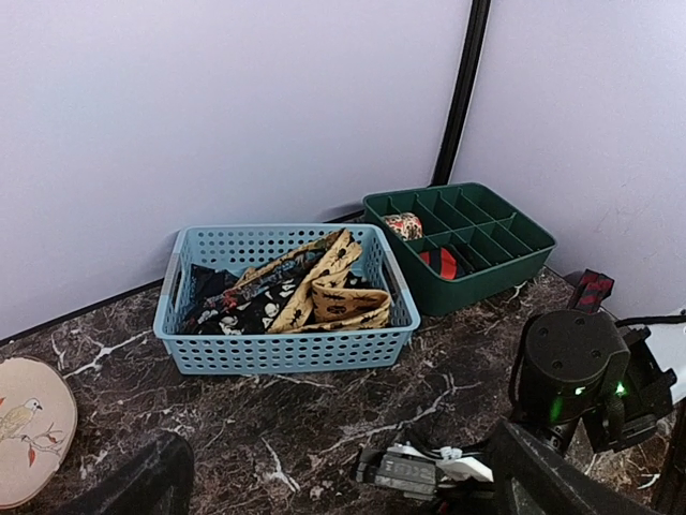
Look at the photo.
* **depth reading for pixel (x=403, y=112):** 704 mm.
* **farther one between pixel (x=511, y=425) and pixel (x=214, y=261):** Pixel (x=214, y=261).
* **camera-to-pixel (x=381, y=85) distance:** 628 mm.
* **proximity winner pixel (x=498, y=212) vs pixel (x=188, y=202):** Pixel (x=188, y=202).
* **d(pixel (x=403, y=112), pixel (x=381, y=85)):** 96 mm.
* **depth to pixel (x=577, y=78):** 554 mm.
